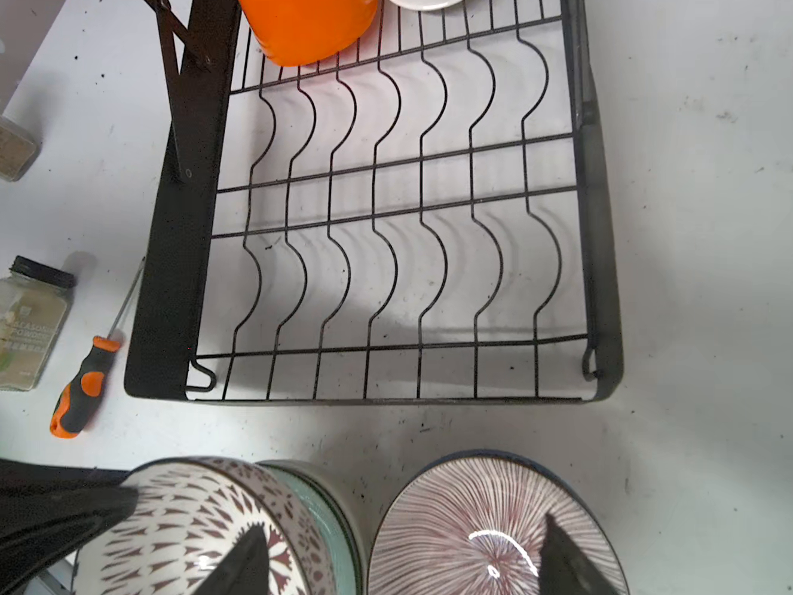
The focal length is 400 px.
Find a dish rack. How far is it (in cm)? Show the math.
Pixel: (382, 245)
Opposite edges: (371, 25), (374, 402)
Apparent size = √((374 − 371)² + (402 − 25)²) = 377 px
Physical size ≈ 28.2 cm
Depth = focal length × physical size ÷ apparent size = 400 × 28.2 ÷ 377 = 29.9 cm
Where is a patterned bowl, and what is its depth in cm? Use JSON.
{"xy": [139, 569], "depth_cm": 18.0}
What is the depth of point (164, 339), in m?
0.276
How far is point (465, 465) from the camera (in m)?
0.197
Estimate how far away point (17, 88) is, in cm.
48.2
